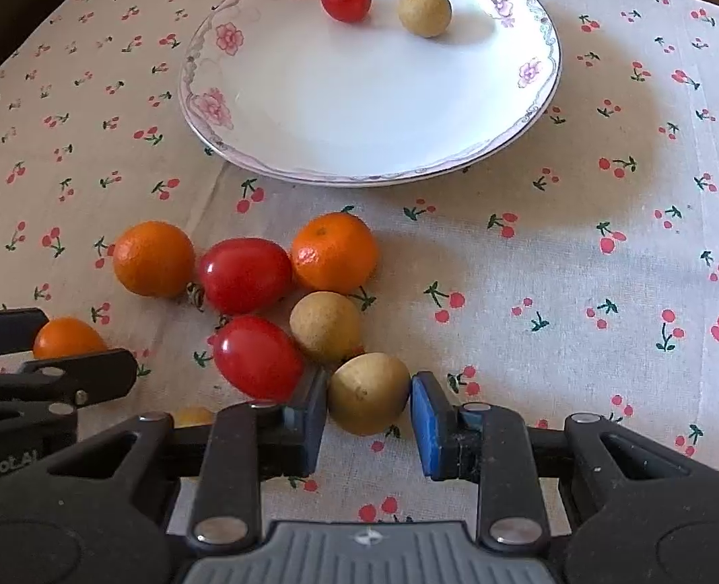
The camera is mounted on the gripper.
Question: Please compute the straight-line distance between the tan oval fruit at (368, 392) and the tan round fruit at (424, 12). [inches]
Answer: around 7.9 inches

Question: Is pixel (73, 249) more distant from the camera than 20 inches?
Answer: no

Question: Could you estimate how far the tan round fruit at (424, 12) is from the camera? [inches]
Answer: around 9.2 inches

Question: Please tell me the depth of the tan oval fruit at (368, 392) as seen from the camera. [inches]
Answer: around 5.5 inches

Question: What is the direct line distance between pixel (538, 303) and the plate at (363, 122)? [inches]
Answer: around 4.6 inches

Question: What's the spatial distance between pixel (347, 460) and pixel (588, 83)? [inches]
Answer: around 8.8 inches

